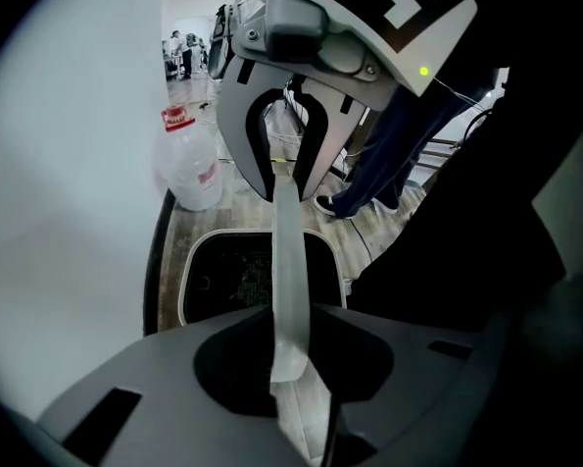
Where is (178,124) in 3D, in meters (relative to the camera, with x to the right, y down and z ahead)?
(-0.404, -0.395, 0.379)

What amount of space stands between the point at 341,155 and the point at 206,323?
1344 mm

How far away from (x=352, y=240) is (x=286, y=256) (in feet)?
2.91

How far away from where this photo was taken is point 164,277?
0.56 m

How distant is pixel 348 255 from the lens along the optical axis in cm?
84.2

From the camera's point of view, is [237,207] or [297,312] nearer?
[297,312]

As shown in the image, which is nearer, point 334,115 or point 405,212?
point 334,115

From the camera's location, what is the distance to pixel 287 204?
0.12m

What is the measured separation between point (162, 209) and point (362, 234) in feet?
3.91

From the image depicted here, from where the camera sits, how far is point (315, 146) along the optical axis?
99 millimetres

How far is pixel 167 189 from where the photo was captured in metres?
0.65

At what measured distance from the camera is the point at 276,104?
184.2 cm

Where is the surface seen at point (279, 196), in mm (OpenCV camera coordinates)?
(-10, -31, 121)

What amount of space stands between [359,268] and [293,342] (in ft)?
2.78

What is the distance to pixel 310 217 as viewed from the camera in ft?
3.00

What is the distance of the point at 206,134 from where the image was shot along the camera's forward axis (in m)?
0.51

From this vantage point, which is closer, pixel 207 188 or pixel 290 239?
pixel 290 239

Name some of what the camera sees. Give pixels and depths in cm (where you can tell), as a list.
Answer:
- red cap (174, 115): 37.5 cm
- container (221, 277)
- thin grey strap (290, 267): 10.1 cm
